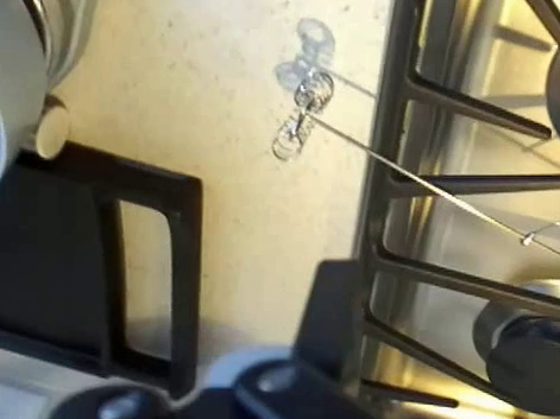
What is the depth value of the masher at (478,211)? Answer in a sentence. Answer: The camera sees the masher at (478,211) at a depth of 0.527 meters.
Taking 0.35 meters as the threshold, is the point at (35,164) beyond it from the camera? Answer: yes
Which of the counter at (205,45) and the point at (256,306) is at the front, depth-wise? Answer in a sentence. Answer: In the comparison between the counter at (205,45) and the point at (256,306), the closer to the camera is the counter at (205,45).
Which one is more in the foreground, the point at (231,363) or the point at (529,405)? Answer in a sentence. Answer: The point at (231,363) and the point at (529,405) differ in depth, and the closer of them is the point at (529,405).
